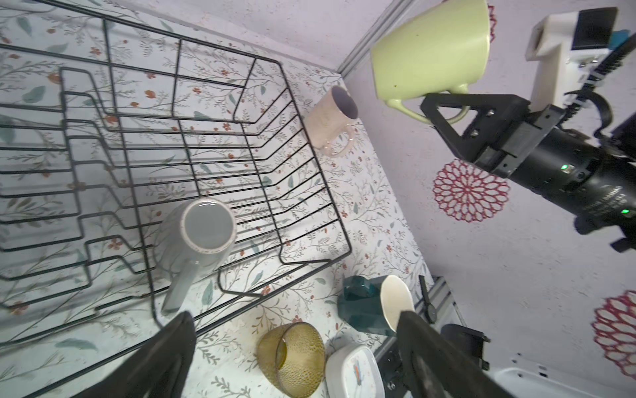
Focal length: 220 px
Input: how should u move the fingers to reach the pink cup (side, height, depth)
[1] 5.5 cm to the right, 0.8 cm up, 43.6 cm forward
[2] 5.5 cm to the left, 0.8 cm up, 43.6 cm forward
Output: [1] 5.5 cm to the right, 0.8 cm up, 43.6 cm forward
